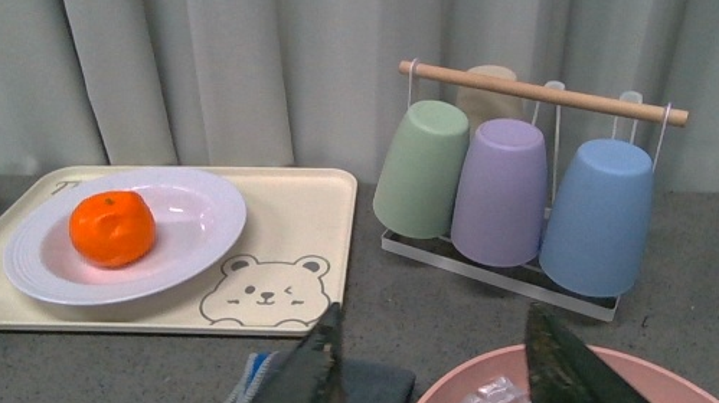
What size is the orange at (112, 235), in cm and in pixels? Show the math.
Real span: about 7.4 cm
Edges: (112, 190), (112, 266)
Span in the image = 266 - 190 = 76 px
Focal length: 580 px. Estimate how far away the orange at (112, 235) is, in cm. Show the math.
Distance = focal length * real span / span in the image = 580 * 7.4 / 76 = 56.5 cm
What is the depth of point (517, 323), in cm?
49.9
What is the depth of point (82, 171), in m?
0.712
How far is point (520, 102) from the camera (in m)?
0.545
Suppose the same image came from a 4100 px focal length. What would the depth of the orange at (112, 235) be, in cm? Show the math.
Distance = focal length * real span / span in the image = 4100 * 7.4 / 76 = 399.2 cm
